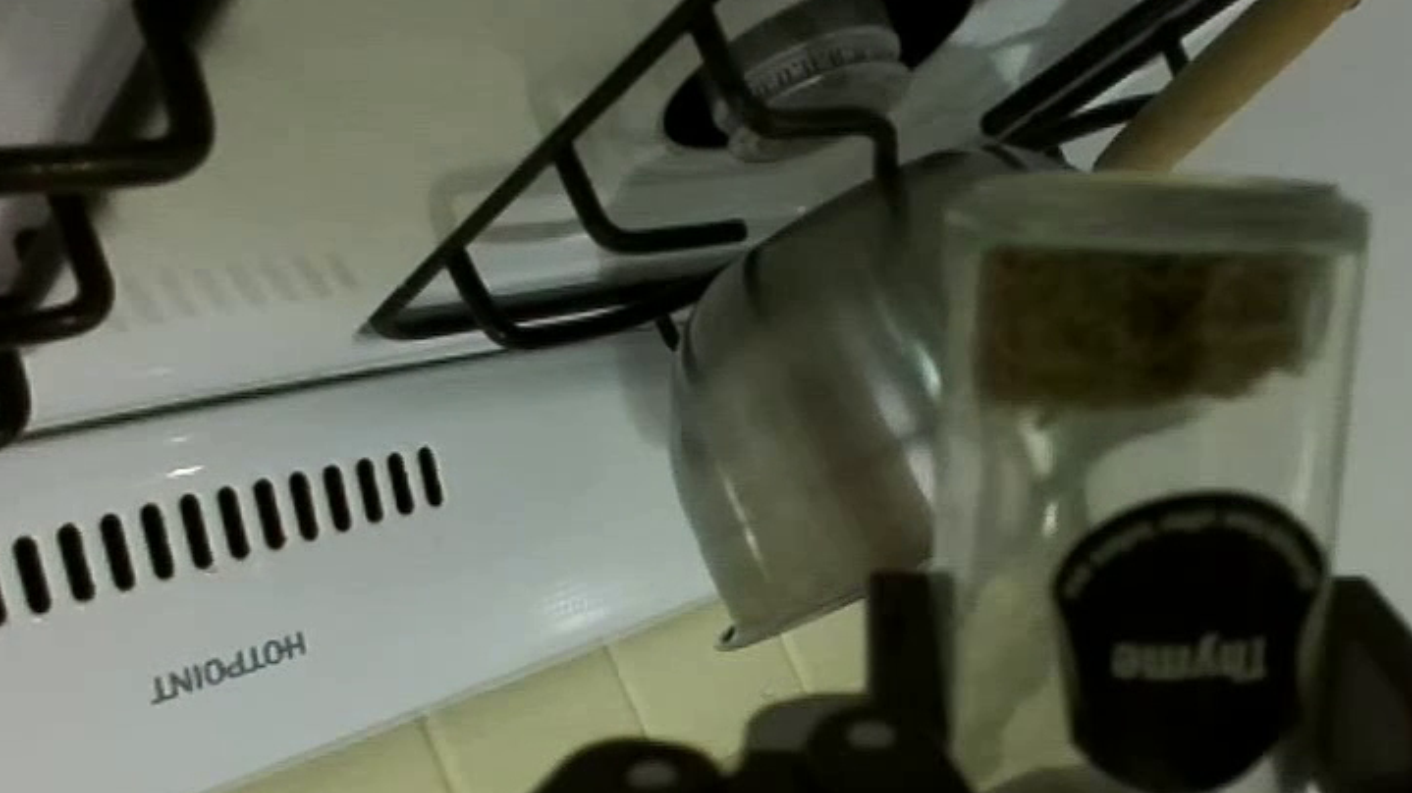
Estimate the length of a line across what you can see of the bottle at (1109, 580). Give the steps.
Actual size ≈ 3.8 cm
Edges: (945, 571), (1323, 592)
Size in pixels = √((1323 − 945)² + (592 − 571)²) = 379 px
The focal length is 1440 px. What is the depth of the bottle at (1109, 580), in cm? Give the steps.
Distance = focal length × actual size / size in pixels = 1440 × 3.8 / 379 = 14.4 cm
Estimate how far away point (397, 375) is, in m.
0.45
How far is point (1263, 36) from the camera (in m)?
0.37
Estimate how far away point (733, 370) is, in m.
0.38
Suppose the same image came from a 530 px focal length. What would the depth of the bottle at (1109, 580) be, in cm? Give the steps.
Distance = focal length × actual size / size in pixels = 530 × 3.8 / 379 = 5.3 cm
